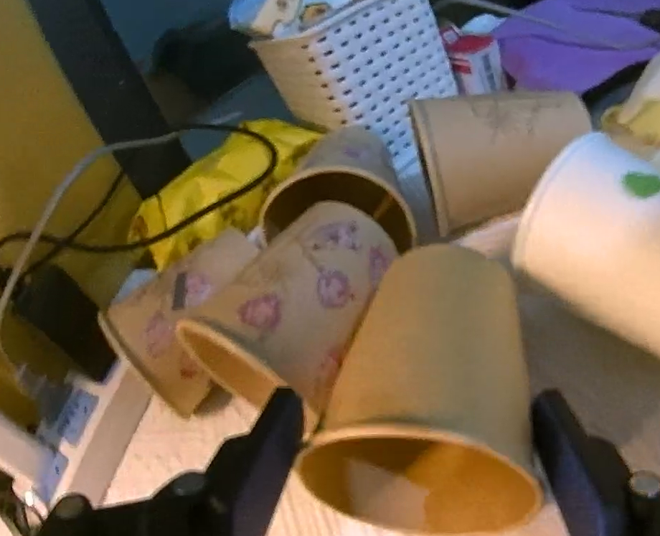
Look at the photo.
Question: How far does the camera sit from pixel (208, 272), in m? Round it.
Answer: Depth: 0.20 meters.

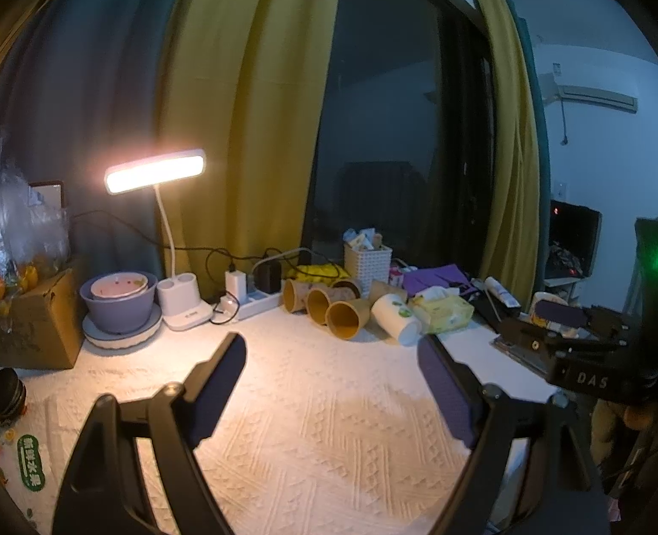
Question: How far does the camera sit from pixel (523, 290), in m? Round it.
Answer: Depth: 0.93 meters.

